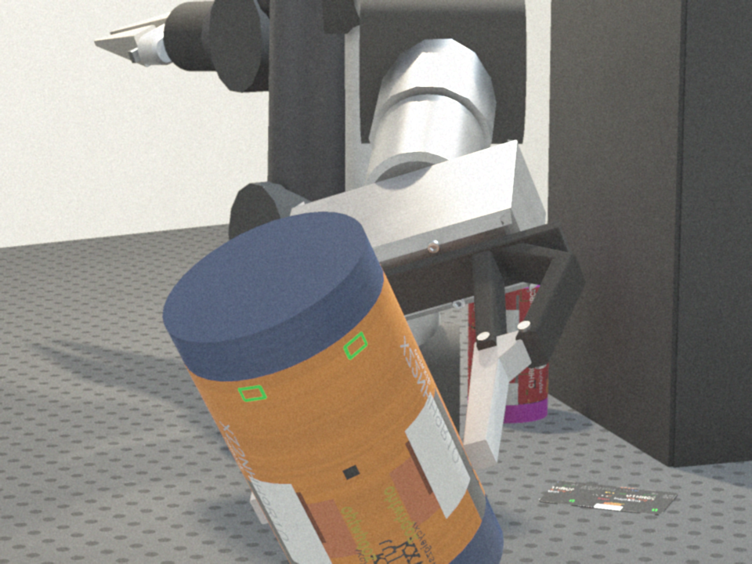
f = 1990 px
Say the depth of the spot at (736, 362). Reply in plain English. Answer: From where the picture was taken, the spot at (736, 362) is about 1.45 metres away.
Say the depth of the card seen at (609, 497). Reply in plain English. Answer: From where the picture was taken, the card seen at (609, 497) is about 1.37 metres away.
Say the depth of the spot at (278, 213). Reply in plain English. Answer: From where the picture was taken, the spot at (278, 213) is about 1.45 metres away.
